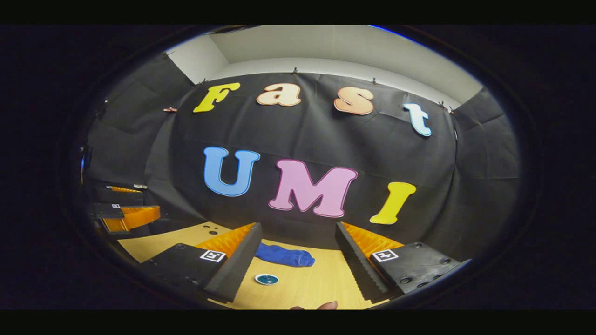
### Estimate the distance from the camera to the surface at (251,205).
79.0 cm

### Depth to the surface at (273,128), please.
81.6 cm

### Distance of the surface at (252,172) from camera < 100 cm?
yes

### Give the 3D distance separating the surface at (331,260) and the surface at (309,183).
57.6 cm

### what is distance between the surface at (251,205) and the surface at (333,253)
64.0 cm

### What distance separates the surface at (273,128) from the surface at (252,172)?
31.1 cm

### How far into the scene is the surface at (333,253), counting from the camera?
82.6 cm

